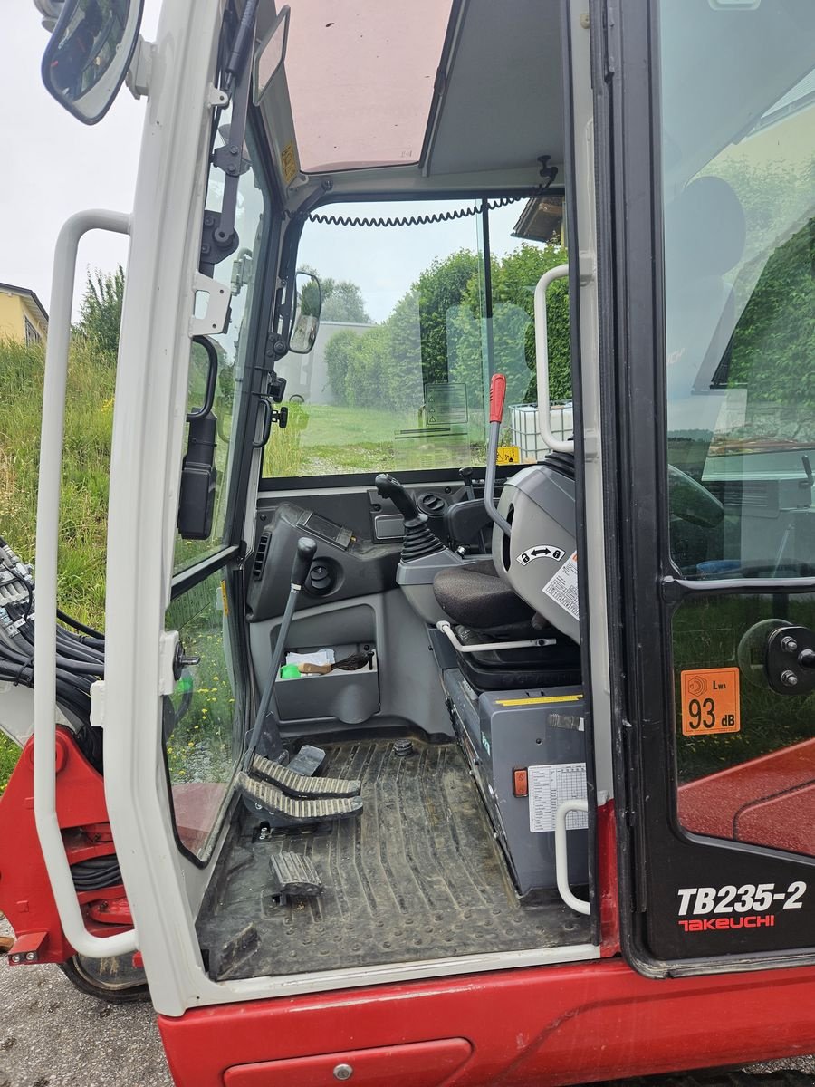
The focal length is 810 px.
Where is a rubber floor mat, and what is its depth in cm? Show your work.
Position in the image: (377, 876)
Edges: (201, 912), (501, 857)
Apparent size = √((501 − 201)² + (912 − 857)²) = 305 px
Physical size ≈ 45.3 cm
Depth = focal length × physical size / apparent size = 810 × 45.3 / 305 = 120.3 cm
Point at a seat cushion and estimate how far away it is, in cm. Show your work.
Position in the image: (478, 597)
Edges: (434, 578), (531, 618)
Apparent size = √((531 − 434)² + (618 − 578)²) = 105 px
Physical size ≈ 18.2 cm
Depth = focal length × physical size / apparent size = 810 × 18.2 / 105 = 140.4 cm
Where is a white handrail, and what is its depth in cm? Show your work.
Position in the image: (50, 596)
Edges: (71, 216), (71, 944)
Apparent size = 944 − 216 = 728 px
Physical size ≈ 83.4 cm
Depth = focal length × physical size / apparent size = 810 × 83.4 / 728 = 92.8 cm
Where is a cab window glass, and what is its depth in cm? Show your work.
Position in the image: (420, 338)
Edges: (283, 477), (551, 197)
Apparent size = √((551 − 283)² + (477 − 197)²) = 388 px
Physical size ≈ 91.4 cm
Depth = focal length × physical size / apparent size = 810 × 91.4 / 388 = 190.8 cm
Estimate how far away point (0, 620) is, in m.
1.217
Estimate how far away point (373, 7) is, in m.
1.263
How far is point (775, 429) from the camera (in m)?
0.953
